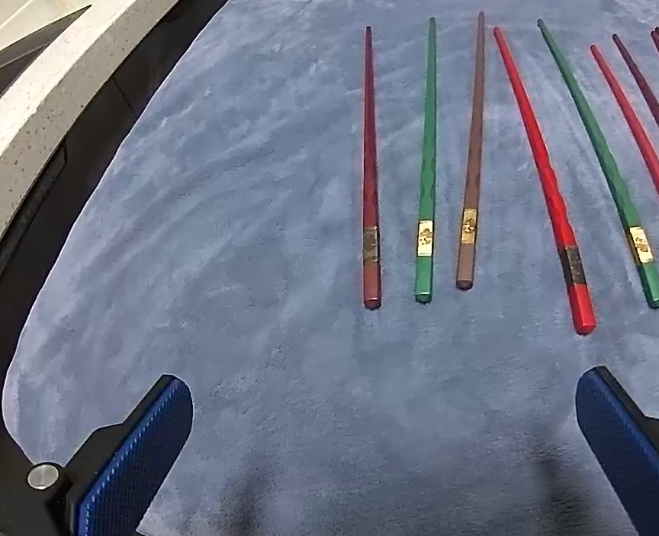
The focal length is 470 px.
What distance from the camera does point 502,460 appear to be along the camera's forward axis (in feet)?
0.500

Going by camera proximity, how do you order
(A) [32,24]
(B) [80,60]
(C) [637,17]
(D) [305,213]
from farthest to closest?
(A) [32,24] > (B) [80,60] > (C) [637,17] > (D) [305,213]

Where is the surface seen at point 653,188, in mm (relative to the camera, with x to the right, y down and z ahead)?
(162, -38, 193)

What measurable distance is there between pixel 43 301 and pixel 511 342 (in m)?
0.274

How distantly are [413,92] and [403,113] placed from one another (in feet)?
0.072

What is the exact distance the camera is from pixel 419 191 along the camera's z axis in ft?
0.755

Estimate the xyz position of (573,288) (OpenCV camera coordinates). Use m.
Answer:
(0.100, 0.010, 0.176)

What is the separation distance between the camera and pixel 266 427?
0.605 ft

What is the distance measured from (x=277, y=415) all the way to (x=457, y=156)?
0.157 m

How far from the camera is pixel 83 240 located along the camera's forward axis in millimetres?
284

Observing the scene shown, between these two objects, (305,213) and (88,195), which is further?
(88,195)

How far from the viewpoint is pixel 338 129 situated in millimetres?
273

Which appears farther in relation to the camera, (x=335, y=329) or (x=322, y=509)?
(x=335, y=329)

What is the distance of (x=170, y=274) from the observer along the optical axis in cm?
24.4

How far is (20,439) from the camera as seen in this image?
0.706ft

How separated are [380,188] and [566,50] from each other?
17.6 cm

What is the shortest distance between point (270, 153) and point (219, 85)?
4.40 inches

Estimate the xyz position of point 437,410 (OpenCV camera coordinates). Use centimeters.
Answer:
(4.0, 5.5, 17.0)

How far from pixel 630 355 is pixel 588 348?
1.9cm

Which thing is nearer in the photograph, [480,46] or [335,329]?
[335,329]

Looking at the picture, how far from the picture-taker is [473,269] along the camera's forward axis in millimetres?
197

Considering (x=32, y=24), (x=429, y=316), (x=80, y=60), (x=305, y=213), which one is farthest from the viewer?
(x=32, y=24)

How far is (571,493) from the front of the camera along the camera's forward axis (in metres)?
0.137
